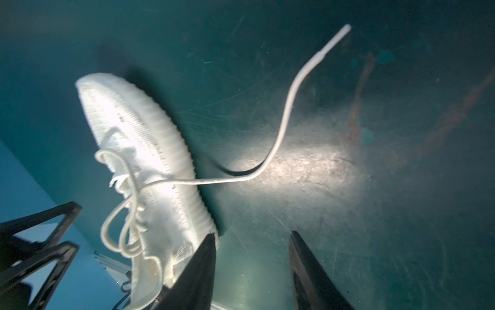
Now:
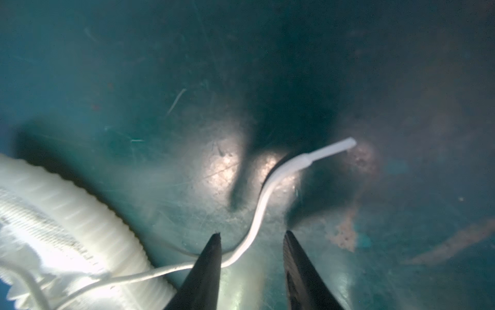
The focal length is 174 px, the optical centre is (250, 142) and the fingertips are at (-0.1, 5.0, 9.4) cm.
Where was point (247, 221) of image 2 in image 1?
[277, 127]
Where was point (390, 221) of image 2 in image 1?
[386, 111]
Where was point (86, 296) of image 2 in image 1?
[157, 189]
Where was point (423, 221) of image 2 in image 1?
[412, 107]
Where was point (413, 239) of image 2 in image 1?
[407, 127]
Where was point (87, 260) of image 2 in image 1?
[161, 160]
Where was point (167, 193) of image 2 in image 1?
[220, 108]
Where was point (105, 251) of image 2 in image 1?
[172, 156]
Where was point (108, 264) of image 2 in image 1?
[173, 167]
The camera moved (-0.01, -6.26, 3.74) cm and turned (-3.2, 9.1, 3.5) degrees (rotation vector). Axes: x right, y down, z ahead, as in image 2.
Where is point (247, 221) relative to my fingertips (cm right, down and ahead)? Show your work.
In image 1: (277, 127)
Lens distortion: small
Corrected for the turn = (277, 127) rotated by (3.2, -9.1, -3.5) degrees = (248, 117)
Disparity in y = 117 - 221 = -104 px
Pixels from centre = 117 - 142 = -25 px
Depth = (focal length × move down - pixels from centre × move ahead) / disparity = (174 × (-6.26) - (-25) × 3.74) / (-104) = (-1089.24 - (-93.5)) / (-104) = -995.74 / (-104) = 9.6 cm
Right of the camera ≈ -0.1 cm
Down from the camera ≈ 4.1 cm
Offset = (right, down, depth) - fingertips = (-0.1, 4.1, 9.6) - (-0.1, 5.0, 9.4) = (0.0, -0.9, 0.2) cm
Between the fingers? maybe
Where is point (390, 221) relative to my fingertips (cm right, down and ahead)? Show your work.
In image 1: (386, 111)
Lens distortion: small
Corrected for the turn = (386, 111) rotated by (3.2, -9.1, -3.5) degrees = (345, 98)
Disparity in y = 98 - 221 = -123 px
Pixels from centre = 98 - 142 = -44 px
Depth = (focal length × move down - pixels from centre × move ahead) / disparity = (174 × (-6.26) - (-44) × 3.74) / (-123) = (-1089.24 - (-164.56)) / (-123) = -924.68 / (-123) = 7.5 cm
Right of the camera ≈ 6.1 cm
Down from the camera ≈ 3.2 cm
Offset = (right, down, depth) - fingertips = (6.1, 3.2, 7.5) - (-0.1, 5.0, 9.4) = (6.2, -1.8, -1.9) cm
Between the fingers? no
